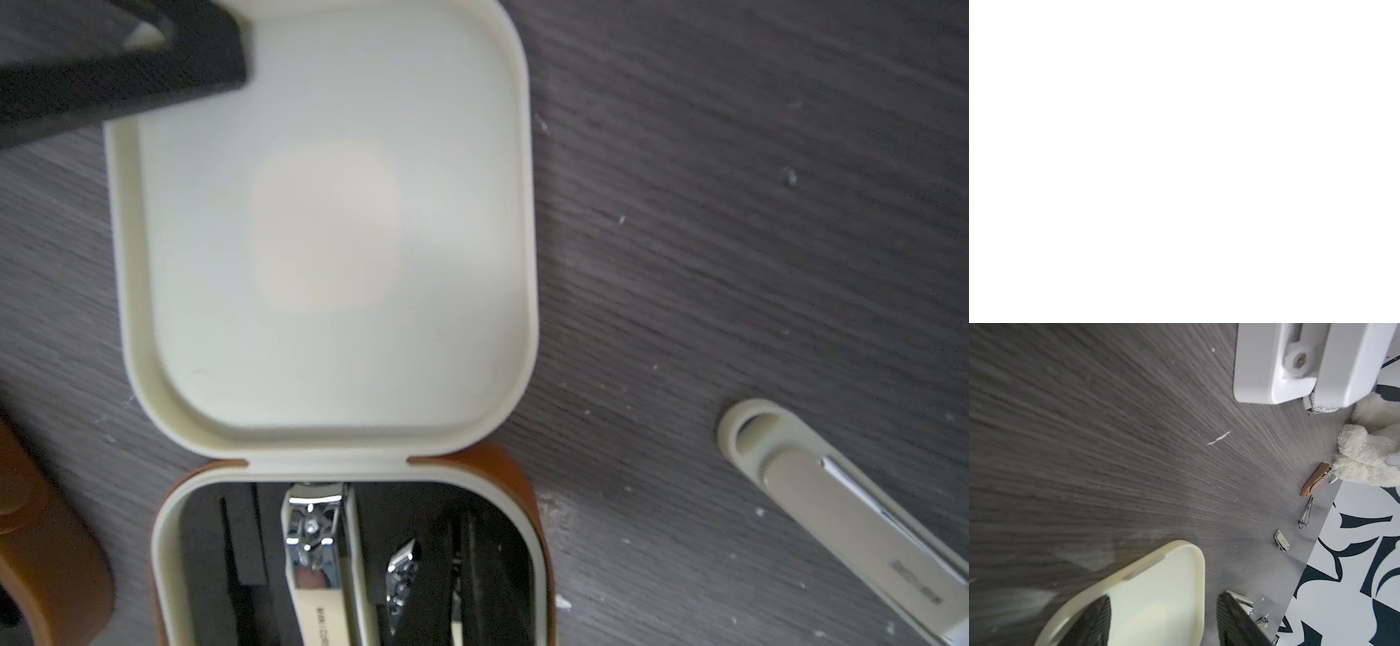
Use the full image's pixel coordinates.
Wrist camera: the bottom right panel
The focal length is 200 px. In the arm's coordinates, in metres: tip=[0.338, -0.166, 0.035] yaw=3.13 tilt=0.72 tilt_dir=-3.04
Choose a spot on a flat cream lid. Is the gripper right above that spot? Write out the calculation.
Flat cream lid: at (1156, 623)
Spot straight below the gripper: (1140, 586)
Gap right in the image ≈ 0.009 m
Gap up in the image ≈ -0.033 m
Image right, in the arm's axes = (cos(yaw), sin(yaw)) = (cos(3.13), sin(3.13)) = (-1.000, 0.012)
Image up, in the arm's axes = (-sin(yaw), cos(yaw)) = (-0.012, -1.000)
Move = gap right · image right + gap up · image up = 0.009 · (-1.000, 0.012) + (-0.033) · (-0.012, -1.000) = (-0.009, 0.033) m
Goal = tip + move = (0.338, -0.166) + (-0.009, 0.033) = (0.329, -0.133) m
Distance to move = √((-0.009)² + 0.033²) = 0.034 m
Lined up (within 0.02 m)? 0.034 ≥ 0.02, so no
